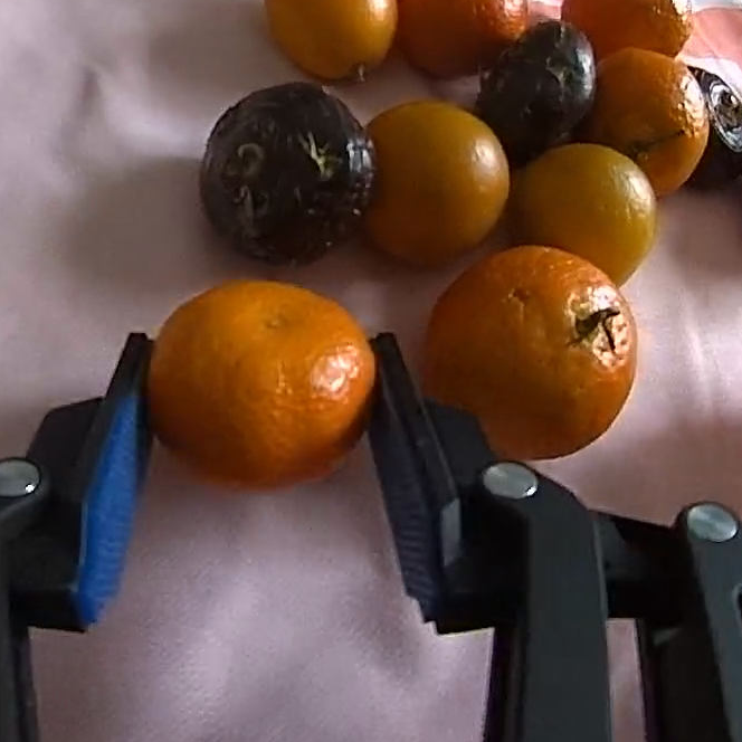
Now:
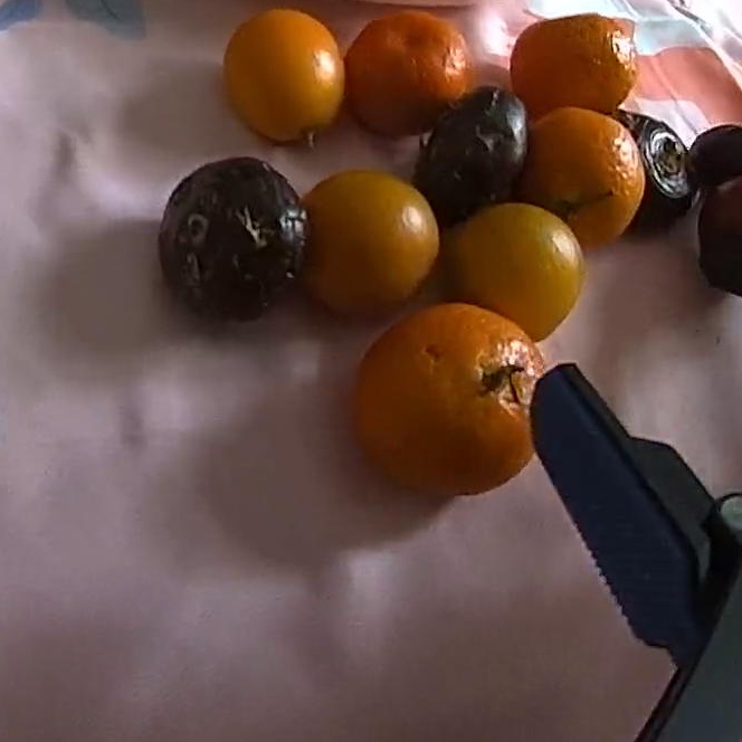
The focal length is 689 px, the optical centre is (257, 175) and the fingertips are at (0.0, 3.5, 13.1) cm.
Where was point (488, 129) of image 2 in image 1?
[558, 62]
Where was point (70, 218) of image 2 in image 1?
[96, 156]
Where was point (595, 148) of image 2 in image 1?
[664, 86]
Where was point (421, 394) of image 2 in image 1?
[509, 343]
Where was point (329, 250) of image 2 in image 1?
[391, 187]
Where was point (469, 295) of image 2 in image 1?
[544, 238]
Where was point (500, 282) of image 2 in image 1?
[576, 224]
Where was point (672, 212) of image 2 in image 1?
[732, 165]
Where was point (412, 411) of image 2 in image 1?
[499, 362]
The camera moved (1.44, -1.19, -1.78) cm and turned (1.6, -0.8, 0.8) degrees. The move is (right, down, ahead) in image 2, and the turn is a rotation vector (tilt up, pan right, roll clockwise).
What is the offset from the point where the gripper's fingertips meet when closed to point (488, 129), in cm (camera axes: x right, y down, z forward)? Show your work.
Match in image 1: (558, 62)
Lens distortion: too large to triangulate
Estimated depth ≈ 17.1 cm
Right of the camera ≈ 6.0 cm
Down from the camera ≈ -1.2 cm
From the fingertips = (right, down, depth) - fingertips = (6.0, -1.2, 17.1) - (0.0, 3.5, 13.1) = (6.0, -4.7, 4.0) cm
Would closing now pinch that exact spot? no
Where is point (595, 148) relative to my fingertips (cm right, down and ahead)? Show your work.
Match in image 1: (664, 86)
Lens distortion: too large to triangulate
Estimated depth ≈ 17.2 cm
Right of the camera ≈ 9.2 cm
Down from the camera ≈ -0.7 cm
From the fingertips = (right, down, depth) - fingertips = (9.2, -0.7, 17.2) - (0.0, 3.5, 13.1) = (9.2, -4.2, 4.1) cm
Would closing now pinch that exact spot? no
